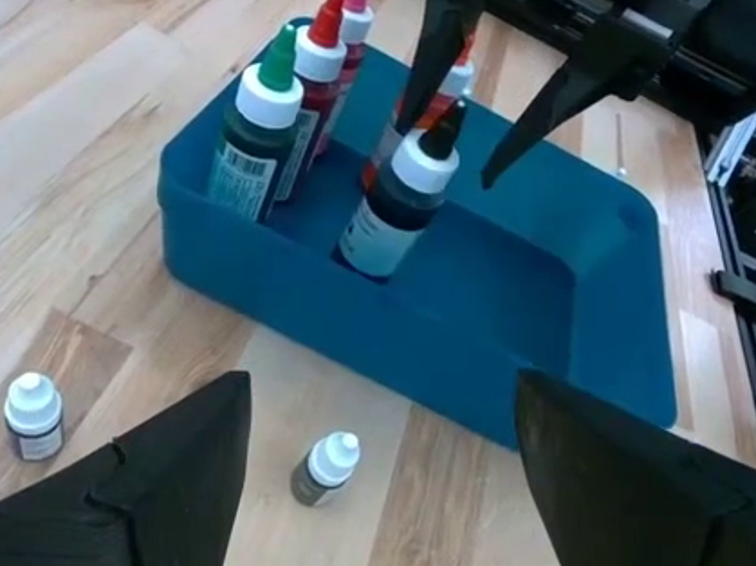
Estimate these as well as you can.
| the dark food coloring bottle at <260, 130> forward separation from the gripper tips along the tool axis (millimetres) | 166 |
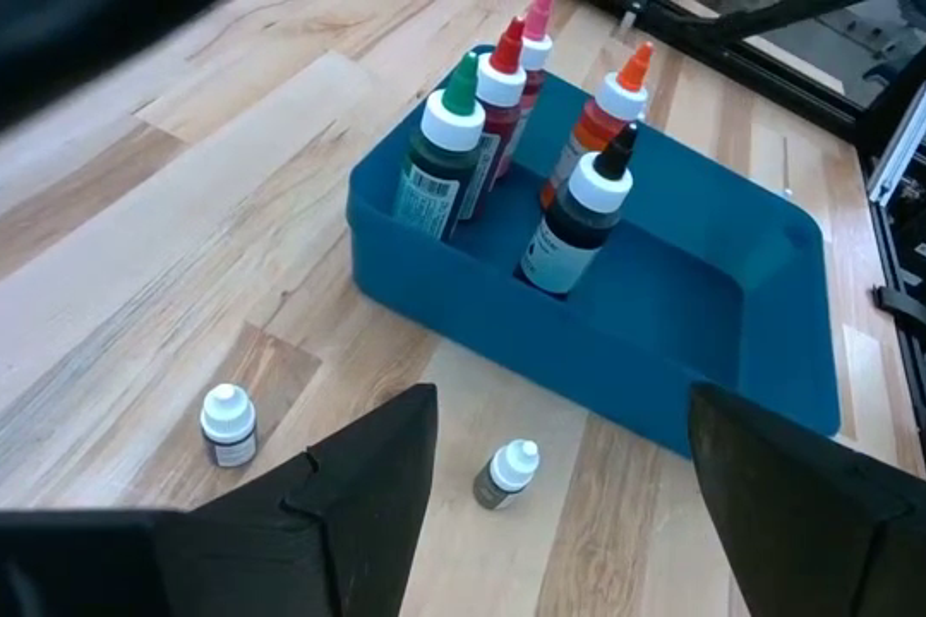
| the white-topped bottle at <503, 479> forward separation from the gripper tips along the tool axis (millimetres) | 97 |
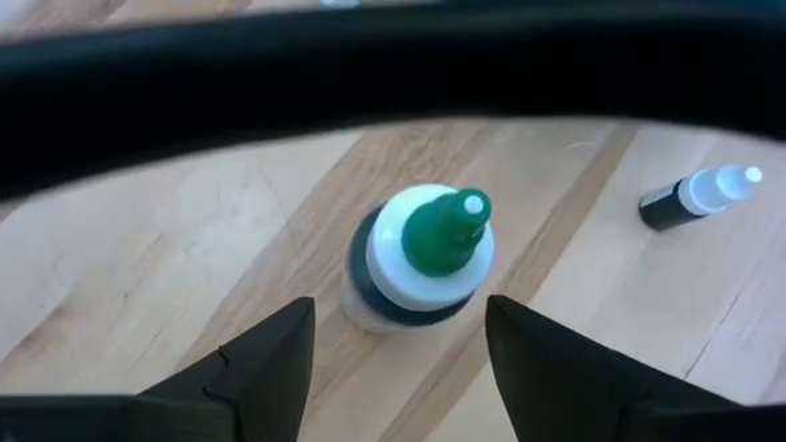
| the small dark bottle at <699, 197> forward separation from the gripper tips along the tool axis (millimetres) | 72 |
